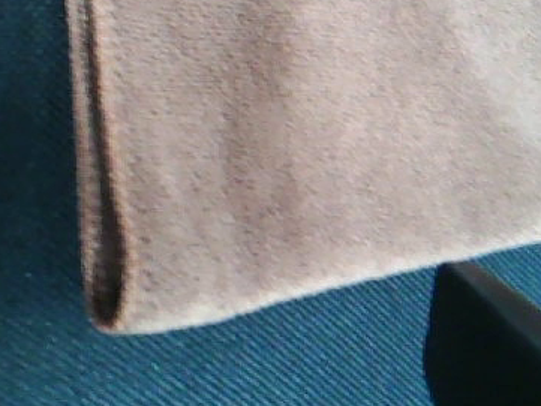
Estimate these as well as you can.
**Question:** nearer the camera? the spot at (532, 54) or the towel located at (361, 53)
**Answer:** towel located at (361, 53)

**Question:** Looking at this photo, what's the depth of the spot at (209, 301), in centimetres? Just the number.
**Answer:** 18

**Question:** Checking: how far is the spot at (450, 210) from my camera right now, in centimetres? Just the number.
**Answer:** 22

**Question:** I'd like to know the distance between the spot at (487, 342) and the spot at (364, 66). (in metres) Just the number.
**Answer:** 0.10

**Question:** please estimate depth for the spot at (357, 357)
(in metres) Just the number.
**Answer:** 0.21

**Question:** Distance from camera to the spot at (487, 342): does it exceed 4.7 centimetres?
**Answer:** Yes.

